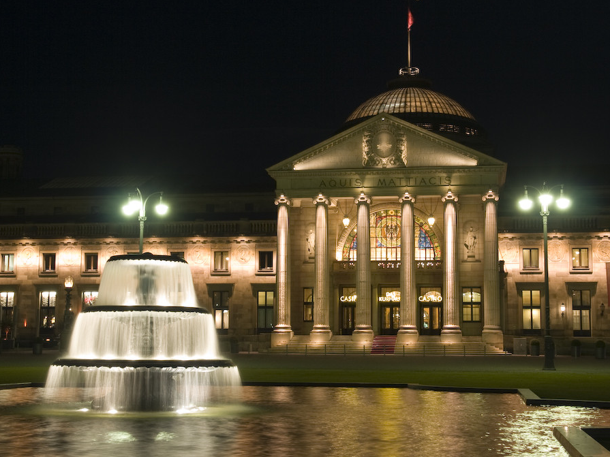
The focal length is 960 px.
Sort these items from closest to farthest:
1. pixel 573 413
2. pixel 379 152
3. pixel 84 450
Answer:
pixel 84 450 → pixel 573 413 → pixel 379 152

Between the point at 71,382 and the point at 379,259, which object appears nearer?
the point at 71,382

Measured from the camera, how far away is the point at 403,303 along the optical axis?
72861 mm

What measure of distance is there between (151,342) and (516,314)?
59.8 metres

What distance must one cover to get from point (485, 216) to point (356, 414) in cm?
5216

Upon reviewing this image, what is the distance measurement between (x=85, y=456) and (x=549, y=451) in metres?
8.06

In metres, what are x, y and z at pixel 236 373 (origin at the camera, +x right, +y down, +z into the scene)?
(-1.79, 3.77, 24.91)

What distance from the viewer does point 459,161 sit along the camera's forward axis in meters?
73.6

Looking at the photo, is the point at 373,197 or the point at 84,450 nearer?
the point at 84,450

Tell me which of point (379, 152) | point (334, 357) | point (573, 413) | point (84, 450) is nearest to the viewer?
point (84, 450)

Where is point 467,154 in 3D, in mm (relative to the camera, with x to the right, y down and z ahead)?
(12411, -5608, 73156)

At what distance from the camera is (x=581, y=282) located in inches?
3100

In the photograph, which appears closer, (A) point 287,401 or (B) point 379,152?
(A) point 287,401

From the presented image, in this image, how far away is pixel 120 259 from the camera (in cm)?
2573

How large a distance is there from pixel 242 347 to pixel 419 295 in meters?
15.6

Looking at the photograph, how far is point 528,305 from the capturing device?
79.6 metres

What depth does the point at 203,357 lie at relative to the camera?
81.7ft

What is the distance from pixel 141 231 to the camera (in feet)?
155

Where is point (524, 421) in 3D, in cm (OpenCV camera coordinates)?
(493, 435, 2160)

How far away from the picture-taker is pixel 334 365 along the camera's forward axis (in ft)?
162

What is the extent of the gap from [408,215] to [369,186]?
3934 mm

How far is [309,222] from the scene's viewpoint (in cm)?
7938

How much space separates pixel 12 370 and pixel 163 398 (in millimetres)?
21617
